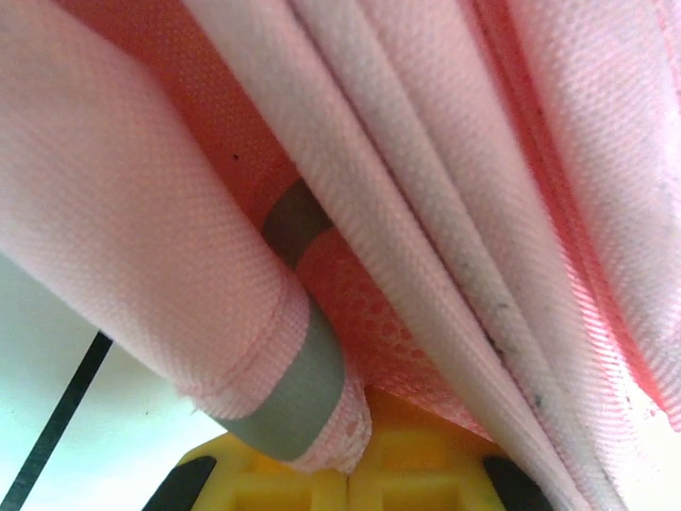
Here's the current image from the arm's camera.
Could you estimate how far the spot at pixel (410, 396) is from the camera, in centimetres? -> 7.7 cm
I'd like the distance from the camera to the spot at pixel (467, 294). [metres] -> 0.061 m
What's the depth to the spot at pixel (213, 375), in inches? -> 2.1 in
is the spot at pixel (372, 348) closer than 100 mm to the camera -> Yes
